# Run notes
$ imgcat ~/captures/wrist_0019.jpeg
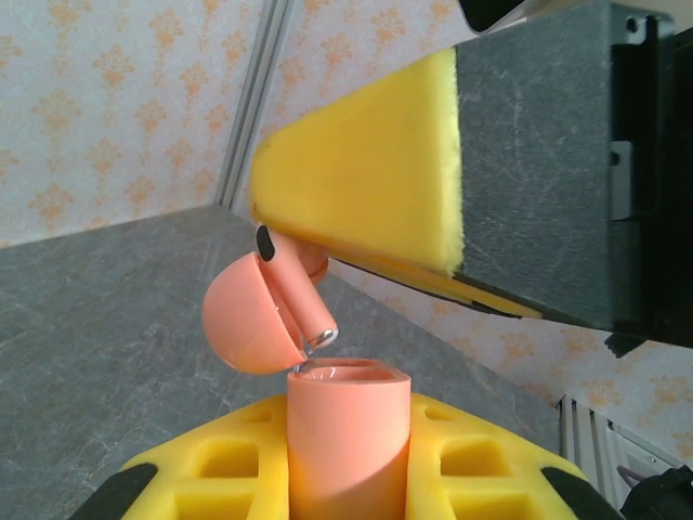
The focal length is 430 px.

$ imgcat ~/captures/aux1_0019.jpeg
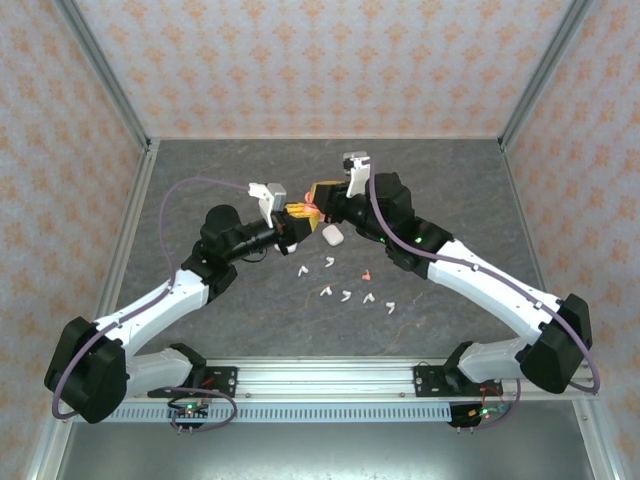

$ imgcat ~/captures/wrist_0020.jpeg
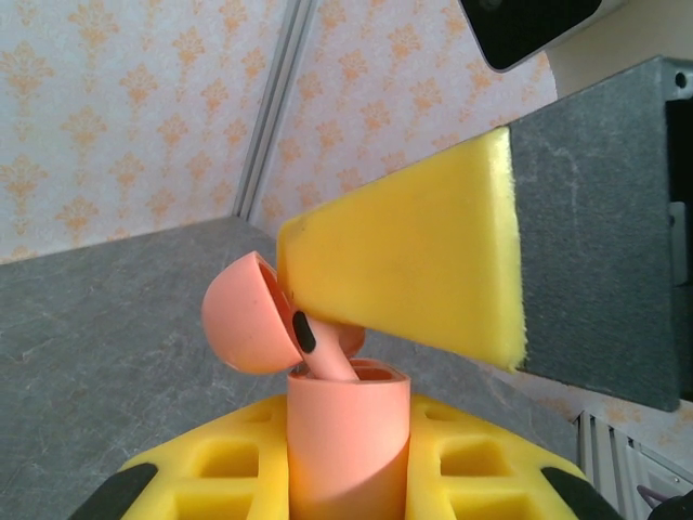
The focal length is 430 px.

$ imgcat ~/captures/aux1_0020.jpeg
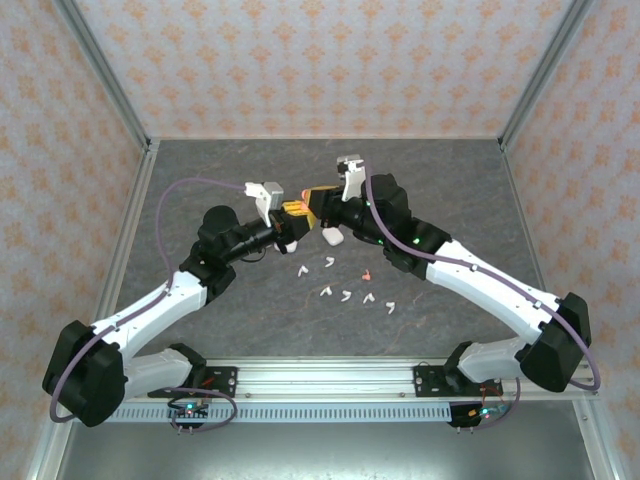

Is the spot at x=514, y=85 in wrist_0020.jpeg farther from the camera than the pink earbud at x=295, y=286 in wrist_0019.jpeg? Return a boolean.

True

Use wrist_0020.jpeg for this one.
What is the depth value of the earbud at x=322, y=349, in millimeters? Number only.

71

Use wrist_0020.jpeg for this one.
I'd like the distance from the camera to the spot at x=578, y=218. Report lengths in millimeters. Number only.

62

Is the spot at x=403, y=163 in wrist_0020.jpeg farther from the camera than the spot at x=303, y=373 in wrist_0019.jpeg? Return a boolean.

True

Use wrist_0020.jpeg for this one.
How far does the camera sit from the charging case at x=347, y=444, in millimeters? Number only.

62

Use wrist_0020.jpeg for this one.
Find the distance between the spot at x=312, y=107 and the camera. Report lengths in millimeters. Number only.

785

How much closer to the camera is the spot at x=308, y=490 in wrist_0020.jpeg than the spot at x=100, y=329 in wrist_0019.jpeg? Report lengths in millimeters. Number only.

397

